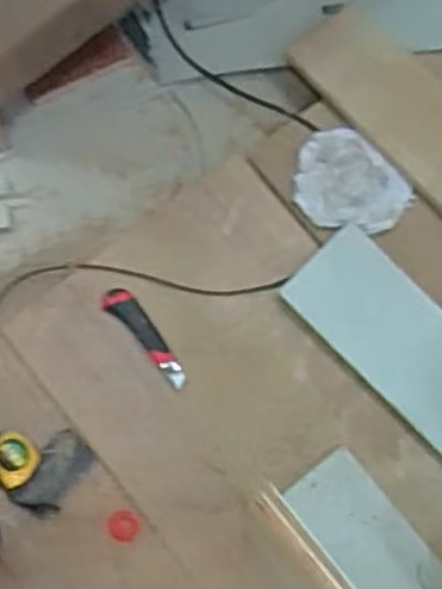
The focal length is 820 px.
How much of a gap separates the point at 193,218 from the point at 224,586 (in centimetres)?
54.1

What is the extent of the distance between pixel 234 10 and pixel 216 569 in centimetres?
87.9

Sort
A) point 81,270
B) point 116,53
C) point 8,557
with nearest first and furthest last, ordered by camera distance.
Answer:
1. point 8,557
2. point 81,270
3. point 116,53

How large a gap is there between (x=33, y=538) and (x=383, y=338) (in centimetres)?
57.0

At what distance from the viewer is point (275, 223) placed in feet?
4.076

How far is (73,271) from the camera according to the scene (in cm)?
123.9

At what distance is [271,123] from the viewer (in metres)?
1.317

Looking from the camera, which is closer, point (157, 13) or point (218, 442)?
point (218, 442)

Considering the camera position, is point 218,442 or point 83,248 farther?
point 83,248

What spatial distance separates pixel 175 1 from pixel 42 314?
560mm

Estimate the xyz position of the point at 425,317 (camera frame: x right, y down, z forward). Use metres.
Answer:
(0.298, 0.034, 1.187)

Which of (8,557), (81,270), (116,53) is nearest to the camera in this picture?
(8,557)

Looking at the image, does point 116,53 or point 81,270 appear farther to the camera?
point 116,53

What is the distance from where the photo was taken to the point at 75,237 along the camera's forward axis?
1.280 metres

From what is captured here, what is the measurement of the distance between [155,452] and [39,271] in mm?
324

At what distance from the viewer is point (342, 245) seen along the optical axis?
121.5 centimetres

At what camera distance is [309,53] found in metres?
1.337

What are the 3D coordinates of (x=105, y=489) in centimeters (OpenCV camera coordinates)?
(-16.4, 27.6, 114.8)

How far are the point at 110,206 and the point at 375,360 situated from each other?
18.60 inches

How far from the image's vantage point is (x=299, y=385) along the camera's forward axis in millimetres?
1167

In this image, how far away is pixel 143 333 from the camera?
1195 millimetres

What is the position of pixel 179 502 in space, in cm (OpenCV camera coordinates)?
(-5.9, 29.2, 113.1)

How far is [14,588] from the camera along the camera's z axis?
110.2 cm
